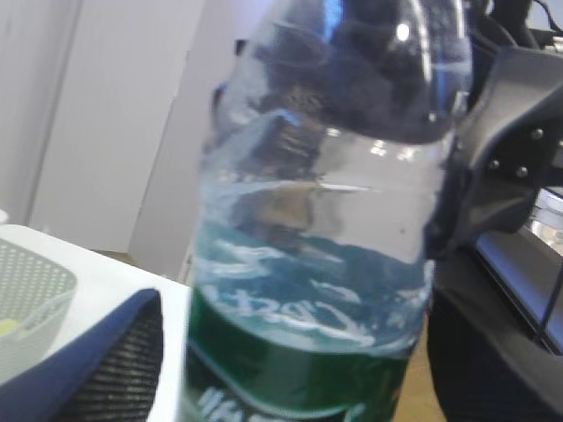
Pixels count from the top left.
Measured from the camera, is the spot at pixel [204, 31] farther than the spot at pixel [443, 393]?
Yes

How far off is the spot at pixel [50, 162] from whoever took this picture, in m? Leave out the unit.
1.75

Which of these two is further from the camera: the spot at pixel [504, 334], the spot at pixel [194, 44]?
spot at pixel [194, 44]

how far is the spot at pixel [41, 102] from the spot at pixel [194, 44] in real life
Use m. Leave out the unit.
0.61

depth from camera for the spot at pixel [41, 102]
Use m. Leave out the unit.
1.66

depth of the spot at pixel [35, 219]
Use m. Leave out the unit.
1.80

